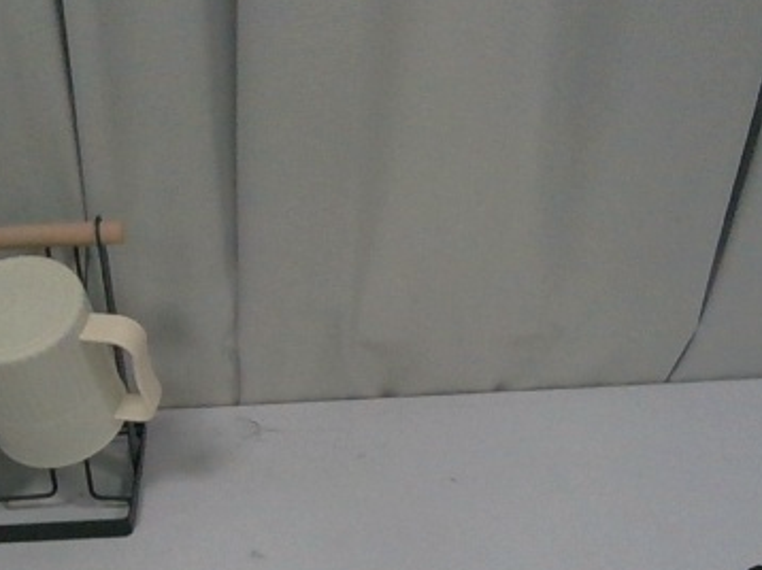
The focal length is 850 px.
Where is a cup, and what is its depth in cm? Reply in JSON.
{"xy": [28, 343], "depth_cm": 41.5}
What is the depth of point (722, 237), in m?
0.581
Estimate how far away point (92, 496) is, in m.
0.537
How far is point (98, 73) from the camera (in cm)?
48.1
